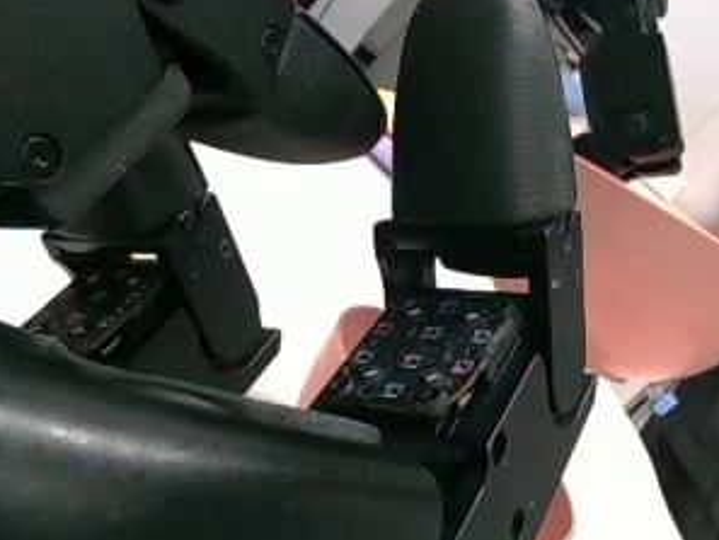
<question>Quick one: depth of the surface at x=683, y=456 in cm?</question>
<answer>Its depth is about 111.8 centimetres.</answer>
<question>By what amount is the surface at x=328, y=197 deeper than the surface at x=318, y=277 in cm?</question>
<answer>The surface at x=328, y=197 is farther by 12.1 centimetres.</answer>
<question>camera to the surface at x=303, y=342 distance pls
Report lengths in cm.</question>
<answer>Depth: 49.0 centimetres.</answer>
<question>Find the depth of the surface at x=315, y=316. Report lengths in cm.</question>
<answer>Close to 52.5 centimetres.</answer>
